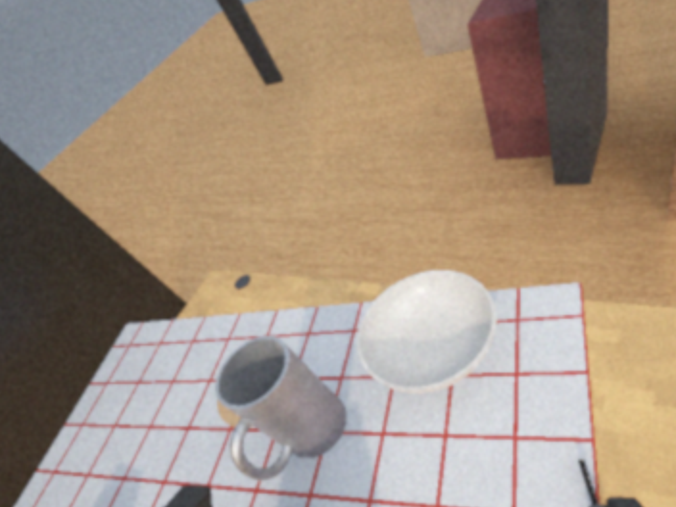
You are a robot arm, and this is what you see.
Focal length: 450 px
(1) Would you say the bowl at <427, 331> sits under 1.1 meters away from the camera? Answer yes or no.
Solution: yes
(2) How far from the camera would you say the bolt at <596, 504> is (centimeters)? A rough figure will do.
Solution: 26 centimeters
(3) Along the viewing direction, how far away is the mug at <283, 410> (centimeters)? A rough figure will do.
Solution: 34 centimeters
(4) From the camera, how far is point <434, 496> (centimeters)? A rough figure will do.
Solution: 32 centimeters
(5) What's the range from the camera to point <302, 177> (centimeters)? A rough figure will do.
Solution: 237 centimeters
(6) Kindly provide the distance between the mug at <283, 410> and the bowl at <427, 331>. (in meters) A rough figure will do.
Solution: 0.17 meters
